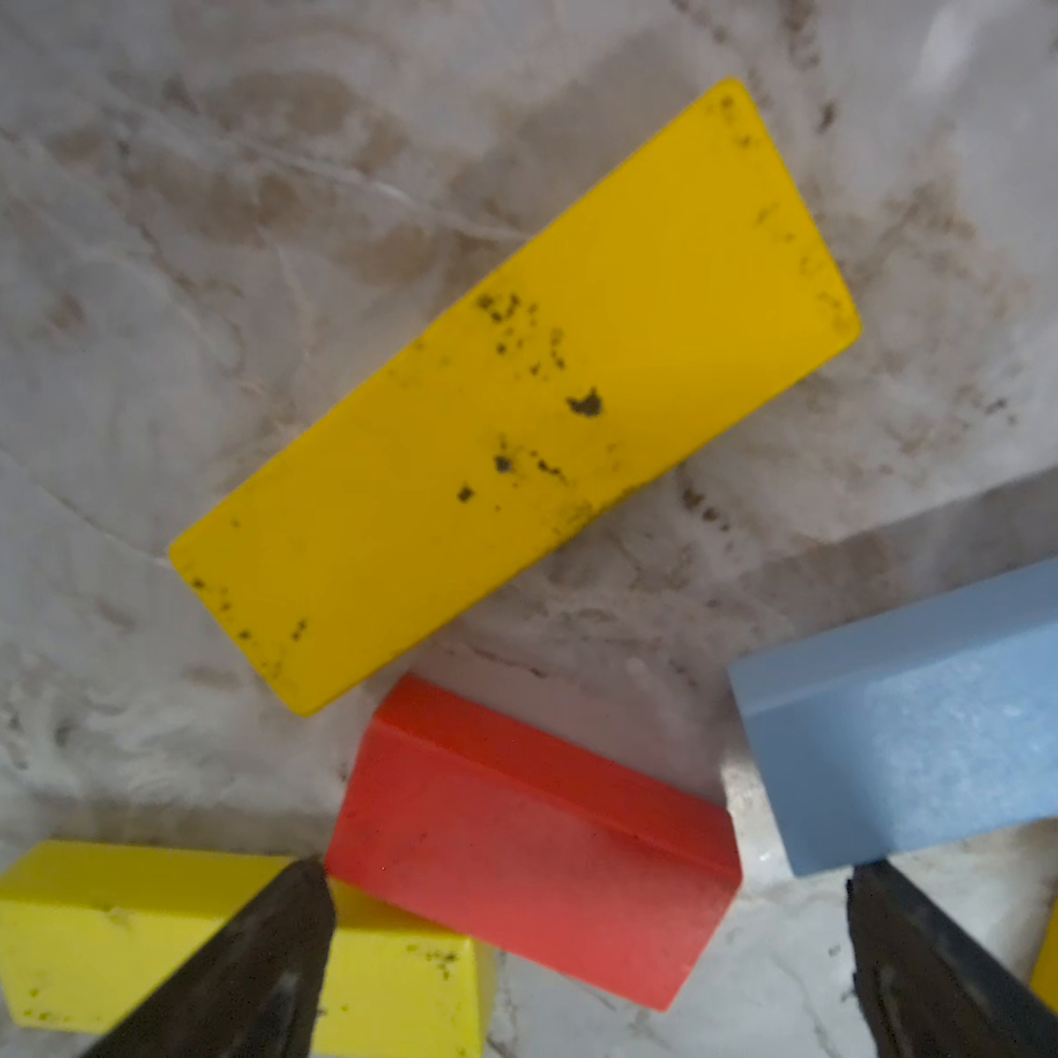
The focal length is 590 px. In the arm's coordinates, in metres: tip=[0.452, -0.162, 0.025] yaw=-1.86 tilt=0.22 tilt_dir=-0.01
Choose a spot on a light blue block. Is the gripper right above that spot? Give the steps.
Light blue block: pixel (1034, 696)
Spot straight below the gripper: (586, 887)
Error right in the image ~ 0.059 m
Error up in the image ~ 0.035 m
Image right, in the arm's axes = (cos(yaw), sin(yaw)) = (cos(-1.86), sin(-1.86)) = (-0.285, -0.958)
Image up, in the arm's axes = (-sin(yaw), cos(yaw)) = (0.958, -0.285)
Move = error right * image right + error up * image up = 0.059 * (-0.285, -0.958) + 0.035 * (0.958, -0.285) = (0.017, -0.066) m
Goal = tip + move = (0.452, -0.162) + (0.017, -0.066) = (0.469, -0.228) m
Length of the move = sqrt(0.017**2 + (-0.066)**2) = 0.068 m
Lined up (within 0.02 m)? 0.068 >= 0.02, so no
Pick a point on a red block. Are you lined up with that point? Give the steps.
Red block: pixel (500, 831)
Spot straight below the gripper: (586, 887)
Error right in the image ~ -0.013 m
Error up in the image ~ 0.012 m
Image right, in the arm's axes = (cos(yaw), sin(yaw)) = (cos(-1.86), sin(-1.86)) = (-0.285, -0.958)
Image up, in the arm's axes = (-sin(yaw), cos(yaw)) = (0.958, -0.285)
Move = error right * image right + error up * image up = -0.013 * (-0.285, -0.958) + 0.012 * (0.958, -0.285) = (0.015, 0.009) m
Goal = tip + move = (0.452, -0.162) + (0.015, 0.009) = (0.467, -0.153) m
Length of the move = sqrt(0.015**2 + 0.009**2) = 0.017 m
Lined up (within 0.02 m)? 0.017 < 0.02, so yes
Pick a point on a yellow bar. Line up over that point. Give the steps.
Yellow bar: pixel (670, 302)
Spot straight below the gripper: (586, 887)
Error right in the image ~ 0.011 m
Error up in the image ~ 0.082 m
Image right, in the arm's axes = (cos(yaw), sin(yaw)) = (cos(-1.86), sin(-1.86)) = (-0.285, -0.958)
Image up, in the arm's axes = (-sin(yaw), cos(yaw)) = (0.958, -0.285)
Move = error right * image right + error up * image up = 0.011 * (-0.285, -0.958) + 0.082 * (0.958, -0.285) = (0.075, -0.034) m
Goal = tip + move = (0.452, -0.162) + (0.075, -0.034) = (0.527, -0.196) m
Length of the move = sqrt(0.075**2 + (-0.034)**2) = 0.082 m
Already lined up (within 0.02 m)? 0.082 >= 0.02, so no
